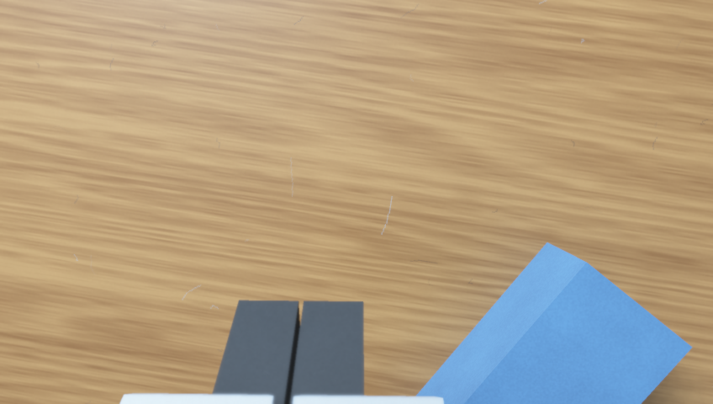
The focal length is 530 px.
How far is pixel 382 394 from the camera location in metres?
0.189

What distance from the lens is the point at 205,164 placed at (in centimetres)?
18.7

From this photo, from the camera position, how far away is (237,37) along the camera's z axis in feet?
0.599

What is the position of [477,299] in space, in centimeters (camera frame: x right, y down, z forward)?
(4.2, 3.4, 18.5)

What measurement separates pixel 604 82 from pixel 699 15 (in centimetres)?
3.7

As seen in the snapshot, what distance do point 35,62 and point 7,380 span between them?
0.386ft

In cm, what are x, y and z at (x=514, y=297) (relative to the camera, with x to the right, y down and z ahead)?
(5.2, 3.1, 17.3)

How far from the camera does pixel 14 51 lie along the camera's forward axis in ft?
0.614

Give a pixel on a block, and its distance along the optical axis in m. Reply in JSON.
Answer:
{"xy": [559, 342], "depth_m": 0.148}

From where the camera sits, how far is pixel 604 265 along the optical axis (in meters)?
0.182

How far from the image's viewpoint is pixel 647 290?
181 millimetres

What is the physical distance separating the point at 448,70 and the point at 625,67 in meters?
0.059

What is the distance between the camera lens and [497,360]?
15.2 centimetres

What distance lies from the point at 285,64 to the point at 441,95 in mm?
55

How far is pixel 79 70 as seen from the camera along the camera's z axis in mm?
186
